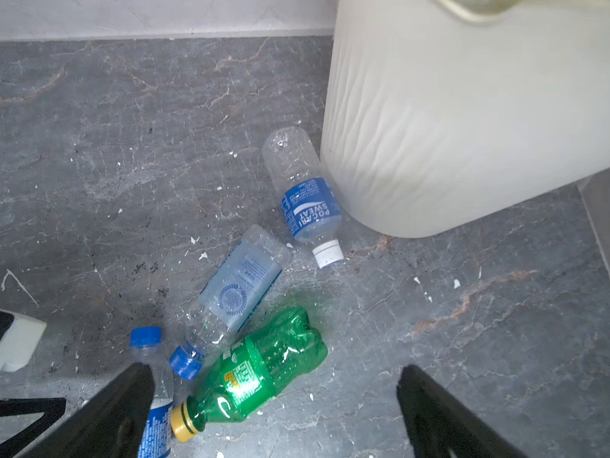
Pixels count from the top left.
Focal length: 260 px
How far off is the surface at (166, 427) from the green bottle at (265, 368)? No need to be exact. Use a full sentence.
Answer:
Between the green bottle at (265, 368) and the surface at (166, 427), the distance is 114 mm.
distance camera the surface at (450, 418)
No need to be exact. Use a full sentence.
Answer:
From the lens, the surface at (450, 418) is about 80 mm away.
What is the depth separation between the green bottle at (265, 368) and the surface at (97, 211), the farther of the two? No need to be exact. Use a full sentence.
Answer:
The extra depth of the surface at (97, 211) over the green bottle at (265, 368) is 83 mm.
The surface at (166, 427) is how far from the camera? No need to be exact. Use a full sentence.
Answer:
In camera coordinates, the surface at (166, 427) has a depth of 235 mm.
